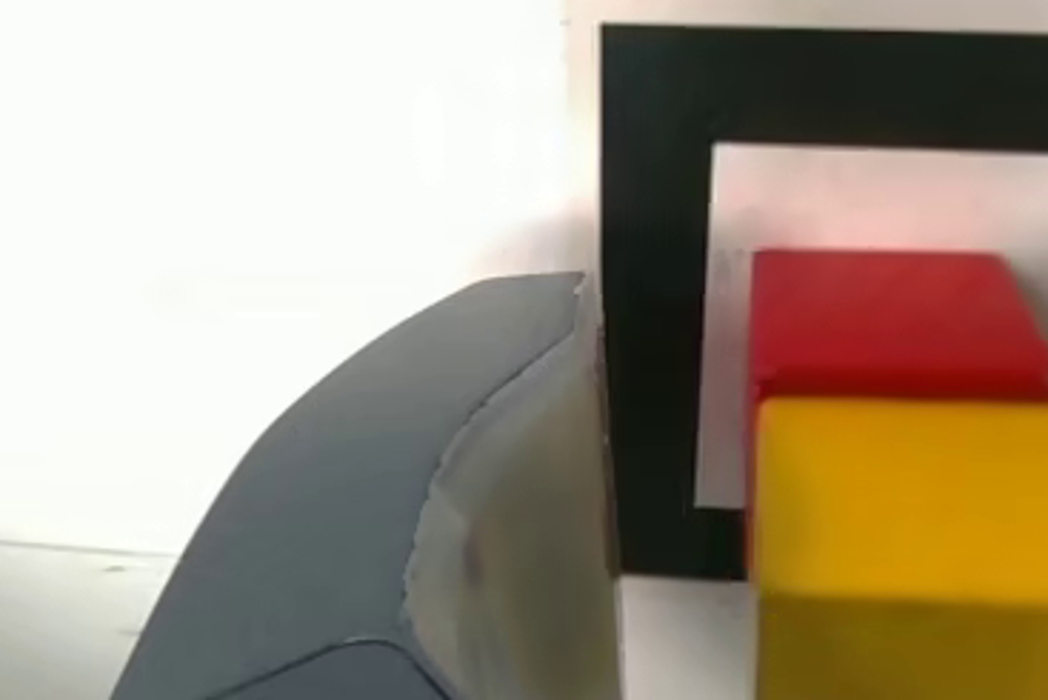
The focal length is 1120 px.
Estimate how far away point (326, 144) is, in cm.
18.3
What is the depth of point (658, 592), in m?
0.223
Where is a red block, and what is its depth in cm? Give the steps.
Pixel: (895, 327)
Edges: (750, 342), (1028, 310)
Span in the image = √((1028 - 750)² + (342 - 310)²) = 280 px
Actual span ≈ 4.1 cm
Depth = focal length × actual span / span in the image = 1120 × 4.1 / 280 = 16.4 cm
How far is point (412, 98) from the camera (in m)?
0.178
